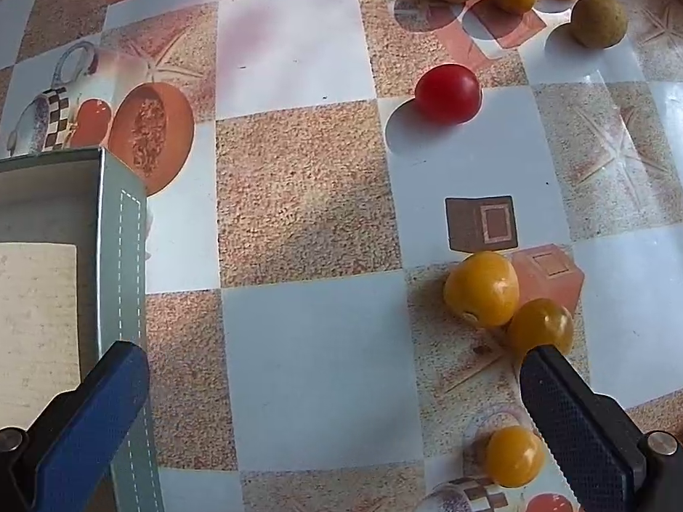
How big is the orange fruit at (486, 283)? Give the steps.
True span ≈ 2.3 cm
Endpoints: (467, 320), (502, 255)
Span in the image = sqrt((502 - 467)^2 + (320 - 255)^2) = 74 px
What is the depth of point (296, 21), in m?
0.182
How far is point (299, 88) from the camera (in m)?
0.172
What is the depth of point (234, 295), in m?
0.153
